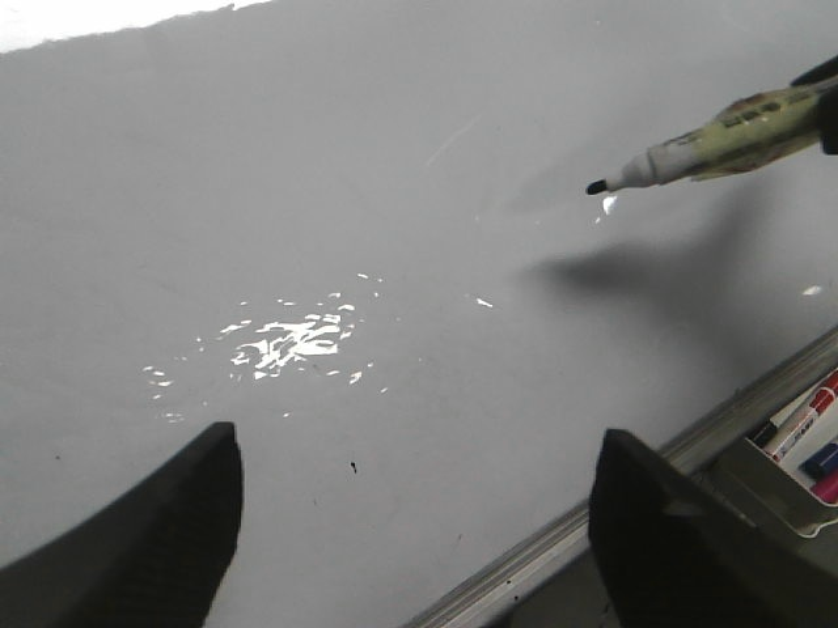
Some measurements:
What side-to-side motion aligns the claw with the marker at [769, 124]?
124 mm right
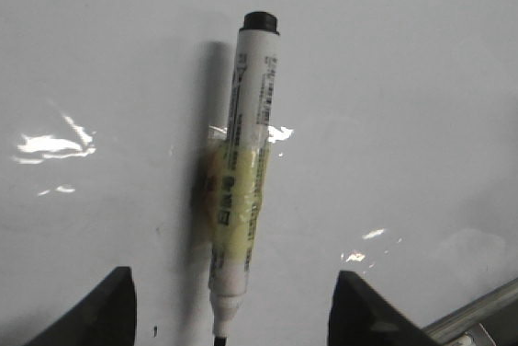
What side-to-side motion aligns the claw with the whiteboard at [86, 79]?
48 mm left
